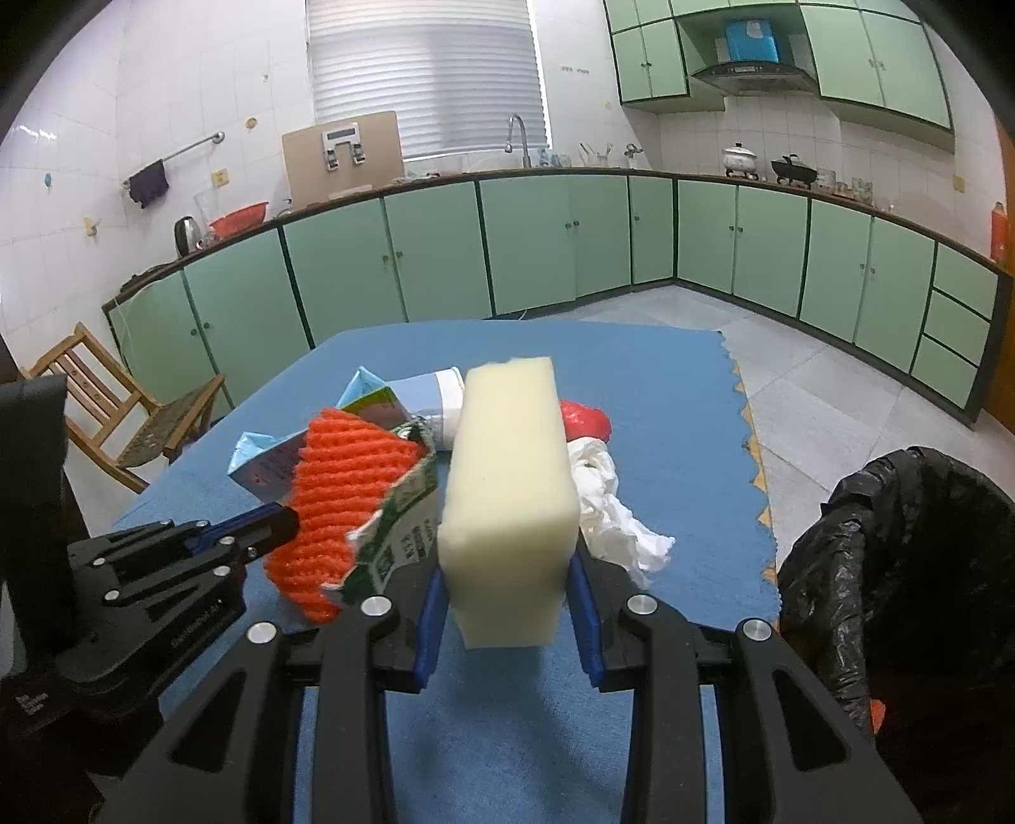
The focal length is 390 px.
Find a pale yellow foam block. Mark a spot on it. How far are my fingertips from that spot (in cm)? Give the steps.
Where the fingertips would meet: at (510, 538), depth ≈ 12.9 cm
Pale yellow foam block: at (509, 527), depth ≈ 9.3 cm
Forward = object depth − fingertip depth = 9.3 − 12.9 = -3.6 cm
Right of the fingertips ≈ -0.1 cm
Down from the fingertips ≈ -1.3 cm
Straight-line distance = √(forward² + right² + down²) = √((-3.6)² + (-0.1)² + (-1.3)²) = 3.8 cm
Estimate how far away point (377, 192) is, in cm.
132.4
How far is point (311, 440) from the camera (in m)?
0.181
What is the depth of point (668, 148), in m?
2.296
